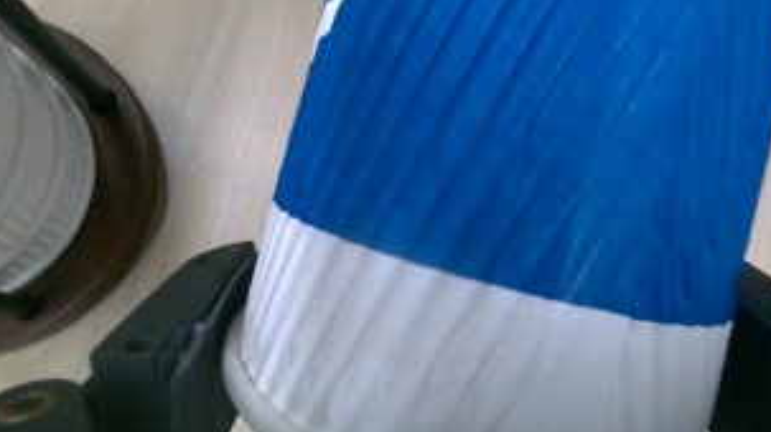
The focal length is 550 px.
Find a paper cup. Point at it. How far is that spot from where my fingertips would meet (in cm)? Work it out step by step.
Where the fingertips would meet: pixel (452, 275), depth ≈ 11.4 cm
Paper cup: pixel (477, 339), depth ≈ 5.9 cm
Forward = object depth - fingertip depth = 5.9 - 11.4 = -5.5 cm
Right of the fingertips ≈ -0.2 cm
Down from the fingertips ≈ 0.3 cm
Distance = √(forward² + right² + down²) = √((-5.5)² + (-0.2)² + 0.3²) = 5.5 cm
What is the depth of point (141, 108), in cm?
17.7
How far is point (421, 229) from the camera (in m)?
0.059
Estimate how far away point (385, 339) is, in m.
0.060
